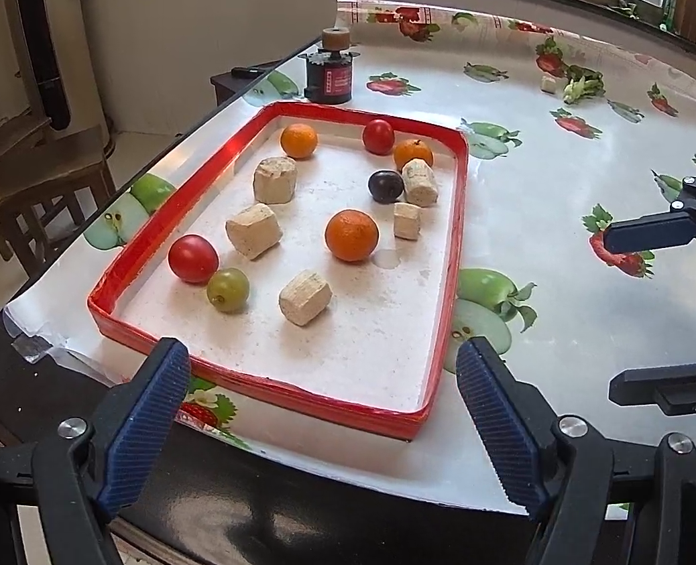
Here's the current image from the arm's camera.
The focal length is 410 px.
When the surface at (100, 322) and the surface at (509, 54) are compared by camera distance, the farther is the surface at (509, 54).
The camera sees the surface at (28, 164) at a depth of 35.3 inches.
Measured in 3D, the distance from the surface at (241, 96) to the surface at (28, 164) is 36.8 inches.
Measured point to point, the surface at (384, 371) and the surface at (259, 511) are 4.1 inches apart.
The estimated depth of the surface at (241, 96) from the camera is 16.9 inches.
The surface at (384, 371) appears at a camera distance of 9.1 inches.
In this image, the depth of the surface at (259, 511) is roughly 6.4 inches.
